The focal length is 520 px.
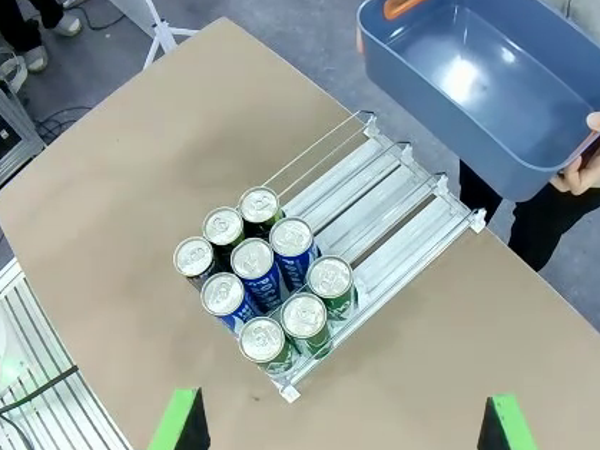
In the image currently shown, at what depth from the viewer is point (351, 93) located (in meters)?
1.951

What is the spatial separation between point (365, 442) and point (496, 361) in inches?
8.10

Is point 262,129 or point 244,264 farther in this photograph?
point 262,129

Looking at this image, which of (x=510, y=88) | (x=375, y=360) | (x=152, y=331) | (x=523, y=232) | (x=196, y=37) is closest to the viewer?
(x=510, y=88)

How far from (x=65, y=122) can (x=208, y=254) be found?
1795 millimetres

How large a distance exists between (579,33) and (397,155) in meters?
0.355

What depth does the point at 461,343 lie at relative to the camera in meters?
0.659

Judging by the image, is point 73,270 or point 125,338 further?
point 73,270

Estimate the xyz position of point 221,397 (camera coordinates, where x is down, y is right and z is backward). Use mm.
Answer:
(234, -110, -673)

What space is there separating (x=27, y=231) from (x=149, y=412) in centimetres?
40.6

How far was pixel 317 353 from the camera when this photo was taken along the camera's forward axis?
2.112 ft

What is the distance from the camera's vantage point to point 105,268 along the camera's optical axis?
2.570ft

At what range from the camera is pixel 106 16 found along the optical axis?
235.2cm

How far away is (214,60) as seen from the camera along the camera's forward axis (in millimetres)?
940

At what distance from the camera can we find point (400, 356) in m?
0.665

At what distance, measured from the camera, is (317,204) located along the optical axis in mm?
772

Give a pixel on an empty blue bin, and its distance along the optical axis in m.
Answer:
(493, 76), 0.588 m

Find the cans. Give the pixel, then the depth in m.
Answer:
(261,281), 0.593 m

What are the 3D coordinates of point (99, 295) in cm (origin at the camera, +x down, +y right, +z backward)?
(10.7, -31.6, -76.5)
